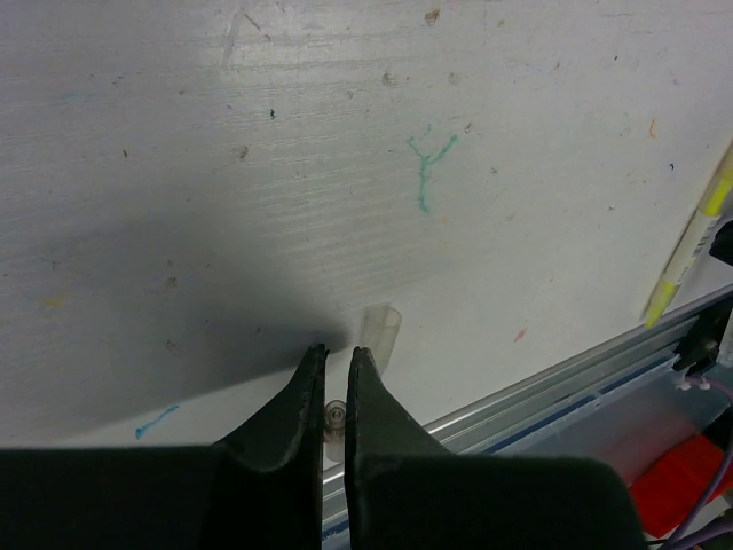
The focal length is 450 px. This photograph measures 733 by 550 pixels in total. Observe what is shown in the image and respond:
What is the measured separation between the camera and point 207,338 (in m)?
0.124

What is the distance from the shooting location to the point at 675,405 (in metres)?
0.491

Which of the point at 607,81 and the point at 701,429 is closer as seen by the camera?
the point at 607,81

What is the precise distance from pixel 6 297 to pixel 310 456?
7.1cm

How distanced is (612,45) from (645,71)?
2.2 centimetres

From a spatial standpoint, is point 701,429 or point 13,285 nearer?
point 13,285

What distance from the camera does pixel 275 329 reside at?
0.134m

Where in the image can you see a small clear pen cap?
(333, 416)

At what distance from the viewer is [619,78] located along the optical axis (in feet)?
0.443

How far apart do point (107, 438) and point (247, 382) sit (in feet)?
0.139

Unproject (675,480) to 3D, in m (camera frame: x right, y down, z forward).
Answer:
(0.465, 0.312, 0.681)

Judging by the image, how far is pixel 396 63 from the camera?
99 millimetres

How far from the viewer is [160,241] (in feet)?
0.326

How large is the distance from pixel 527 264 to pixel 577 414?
20.5 cm

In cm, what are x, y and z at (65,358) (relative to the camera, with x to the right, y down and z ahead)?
(-7.4, 1.9, 10.6)

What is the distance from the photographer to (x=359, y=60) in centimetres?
9.4

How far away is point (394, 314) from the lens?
15.6cm

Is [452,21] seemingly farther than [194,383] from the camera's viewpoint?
No
